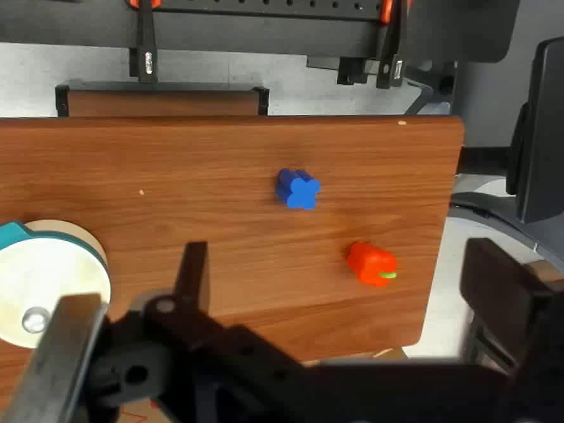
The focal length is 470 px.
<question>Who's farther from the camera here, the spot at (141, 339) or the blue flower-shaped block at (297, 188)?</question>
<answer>I'd go with the blue flower-shaped block at (297, 188).</answer>
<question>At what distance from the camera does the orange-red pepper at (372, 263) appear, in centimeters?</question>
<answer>The camera is 57.8 cm from the orange-red pepper at (372, 263).</answer>
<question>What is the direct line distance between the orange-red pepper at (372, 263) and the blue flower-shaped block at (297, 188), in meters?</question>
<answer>0.141 m</answer>
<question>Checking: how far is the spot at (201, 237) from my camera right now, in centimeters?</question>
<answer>About 55.3 cm from the camera.</answer>
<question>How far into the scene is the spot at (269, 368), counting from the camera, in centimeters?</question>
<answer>It's roughly 8.7 cm from the lens.</answer>
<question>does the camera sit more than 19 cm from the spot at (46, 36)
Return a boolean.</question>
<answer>True</answer>
